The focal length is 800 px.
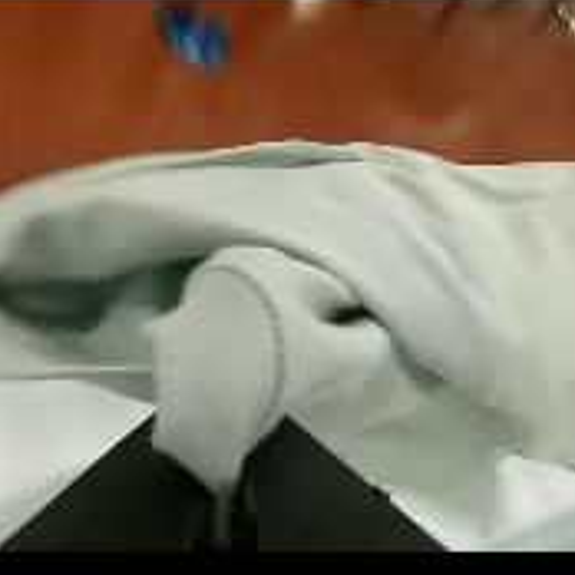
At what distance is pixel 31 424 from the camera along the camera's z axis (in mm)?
608

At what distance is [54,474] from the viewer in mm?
596

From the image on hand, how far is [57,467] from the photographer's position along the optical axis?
0.600 meters

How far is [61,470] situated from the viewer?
23.62 inches
